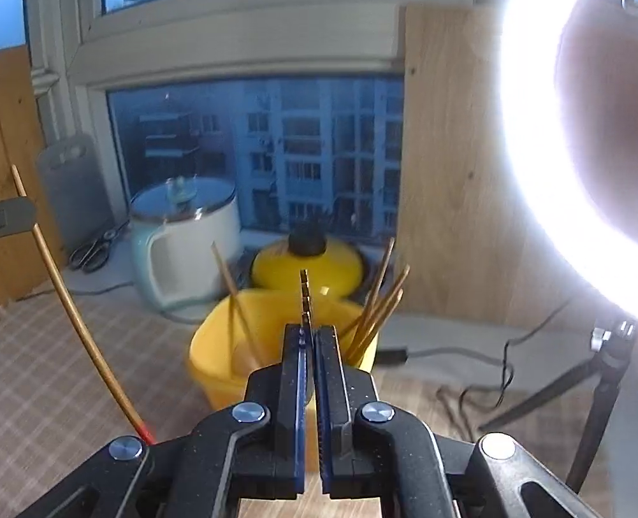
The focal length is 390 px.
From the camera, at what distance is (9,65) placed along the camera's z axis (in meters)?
0.463

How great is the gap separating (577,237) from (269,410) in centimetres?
23.9

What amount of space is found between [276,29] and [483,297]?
47.0cm

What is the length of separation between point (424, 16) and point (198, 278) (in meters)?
0.471

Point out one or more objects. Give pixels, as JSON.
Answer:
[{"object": "metal fork", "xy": [304, 289]}, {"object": "yellow bucket", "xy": [217, 362]}]

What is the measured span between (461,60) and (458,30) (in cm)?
3.7

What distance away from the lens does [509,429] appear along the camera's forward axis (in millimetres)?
368

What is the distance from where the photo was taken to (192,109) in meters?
0.650

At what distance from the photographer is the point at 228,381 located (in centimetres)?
27.6

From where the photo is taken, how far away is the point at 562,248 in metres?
0.242

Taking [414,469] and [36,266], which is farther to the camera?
[36,266]

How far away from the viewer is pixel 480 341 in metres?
0.498

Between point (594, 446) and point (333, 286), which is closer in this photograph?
point (594, 446)

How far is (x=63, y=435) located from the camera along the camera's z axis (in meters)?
0.355

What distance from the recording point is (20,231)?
0.160m

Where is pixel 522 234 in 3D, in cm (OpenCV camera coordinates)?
(26.6, -2.8, 46.3)

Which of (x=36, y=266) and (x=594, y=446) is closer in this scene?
(x=594, y=446)

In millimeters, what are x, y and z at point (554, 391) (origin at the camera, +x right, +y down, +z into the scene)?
(207, 119, 286)
